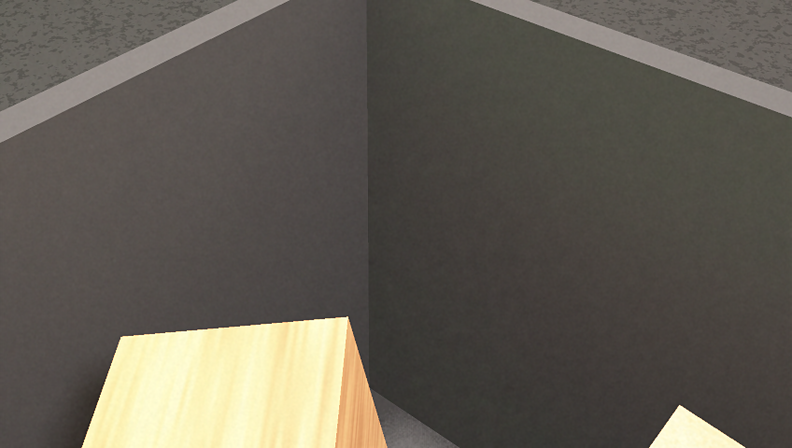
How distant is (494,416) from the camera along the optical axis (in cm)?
27.9

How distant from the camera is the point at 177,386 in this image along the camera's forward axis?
137mm

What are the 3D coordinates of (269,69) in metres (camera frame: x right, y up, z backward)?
(-0.030, 0.036, -0.201)

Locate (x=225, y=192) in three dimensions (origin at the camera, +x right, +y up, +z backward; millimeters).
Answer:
(-41, 8, -208)

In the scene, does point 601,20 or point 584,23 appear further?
point 601,20

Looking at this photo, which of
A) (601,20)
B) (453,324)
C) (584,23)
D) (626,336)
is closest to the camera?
(584,23)

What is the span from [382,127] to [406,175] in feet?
0.051

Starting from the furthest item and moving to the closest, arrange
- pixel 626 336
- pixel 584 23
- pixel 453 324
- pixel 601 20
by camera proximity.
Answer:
1. pixel 601 20
2. pixel 453 324
3. pixel 626 336
4. pixel 584 23

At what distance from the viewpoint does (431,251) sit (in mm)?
255

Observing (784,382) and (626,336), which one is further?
(626,336)

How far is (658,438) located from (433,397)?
165mm

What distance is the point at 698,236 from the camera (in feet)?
0.627

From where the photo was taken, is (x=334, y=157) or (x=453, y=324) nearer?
(x=334, y=157)

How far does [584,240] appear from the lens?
0.214m

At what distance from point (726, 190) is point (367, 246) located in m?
0.124

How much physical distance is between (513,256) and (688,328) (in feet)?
0.163

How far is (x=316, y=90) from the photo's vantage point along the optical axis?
0.219m

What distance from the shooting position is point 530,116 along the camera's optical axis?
0.671 feet

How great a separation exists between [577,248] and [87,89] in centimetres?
12.1

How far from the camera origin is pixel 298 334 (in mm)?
141

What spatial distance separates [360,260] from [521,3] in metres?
0.108

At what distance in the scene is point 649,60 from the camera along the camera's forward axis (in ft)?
0.586

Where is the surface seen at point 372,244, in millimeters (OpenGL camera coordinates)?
(-8, -6, -273)
